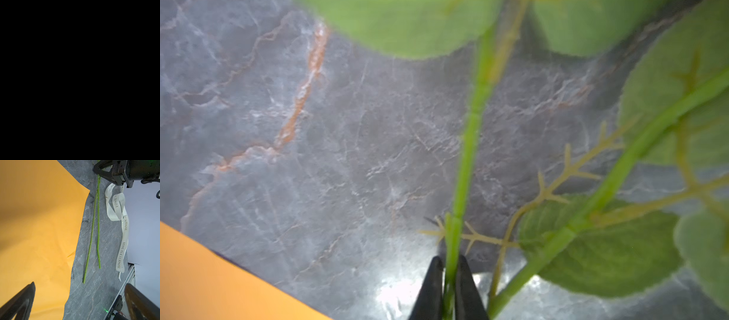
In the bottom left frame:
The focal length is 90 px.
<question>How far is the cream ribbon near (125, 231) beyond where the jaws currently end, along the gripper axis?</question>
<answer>31.6 centimetres.</answer>
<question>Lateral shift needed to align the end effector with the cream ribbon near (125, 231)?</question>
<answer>Right 22.2 centimetres.</answer>
